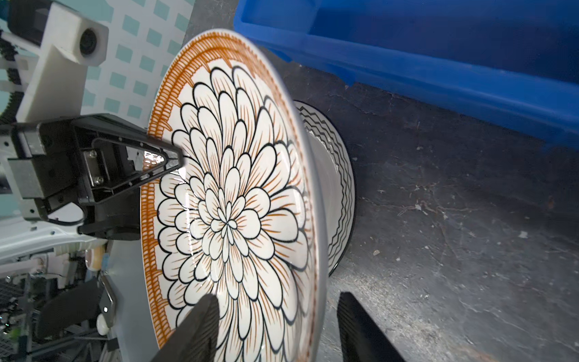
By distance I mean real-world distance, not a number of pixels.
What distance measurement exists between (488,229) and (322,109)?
0.183m

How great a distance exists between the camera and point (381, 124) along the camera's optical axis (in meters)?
0.229

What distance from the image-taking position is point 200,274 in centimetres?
18.7

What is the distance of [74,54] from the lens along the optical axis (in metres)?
0.160

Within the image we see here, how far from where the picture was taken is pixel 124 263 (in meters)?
0.635

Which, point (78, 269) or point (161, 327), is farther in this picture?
point (78, 269)

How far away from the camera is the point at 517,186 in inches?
6.71

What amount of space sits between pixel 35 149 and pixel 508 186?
1.091 ft

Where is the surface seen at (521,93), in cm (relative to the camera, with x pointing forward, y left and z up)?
(9.9, -9.6, 3.4)

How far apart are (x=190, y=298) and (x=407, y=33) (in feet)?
0.951

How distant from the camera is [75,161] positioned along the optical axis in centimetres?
16.8

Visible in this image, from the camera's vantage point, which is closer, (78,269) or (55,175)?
(55,175)

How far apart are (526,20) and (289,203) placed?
20.8 cm

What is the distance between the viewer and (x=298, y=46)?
0.174 meters

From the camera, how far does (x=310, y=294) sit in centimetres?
7.0

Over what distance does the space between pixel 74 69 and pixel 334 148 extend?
0.231 meters

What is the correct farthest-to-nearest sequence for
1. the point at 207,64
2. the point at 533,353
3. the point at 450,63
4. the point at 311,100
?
the point at 311,100 > the point at 533,353 > the point at 207,64 > the point at 450,63

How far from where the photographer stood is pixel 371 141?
0.235 meters

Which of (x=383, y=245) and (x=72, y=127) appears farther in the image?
(x=383, y=245)

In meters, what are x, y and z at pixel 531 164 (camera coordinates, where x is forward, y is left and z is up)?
(0.167, -0.167, 0.011)

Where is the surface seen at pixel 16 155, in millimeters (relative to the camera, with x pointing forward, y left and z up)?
(144, 182, 16)

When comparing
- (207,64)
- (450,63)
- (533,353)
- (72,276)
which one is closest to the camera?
(450,63)

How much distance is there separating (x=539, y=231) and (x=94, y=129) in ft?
1.059
